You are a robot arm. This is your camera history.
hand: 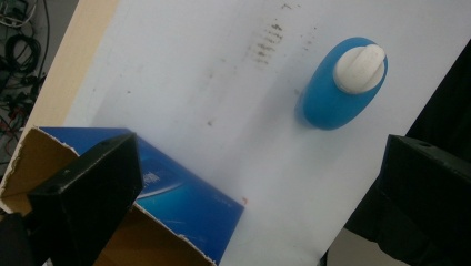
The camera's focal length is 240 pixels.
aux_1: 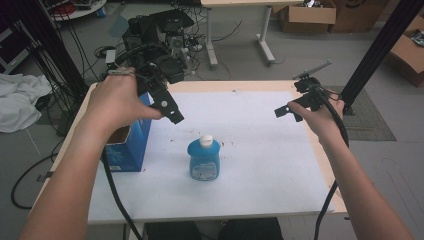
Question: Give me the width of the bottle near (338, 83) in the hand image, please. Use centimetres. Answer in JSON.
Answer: {"result_cm": 5.0}

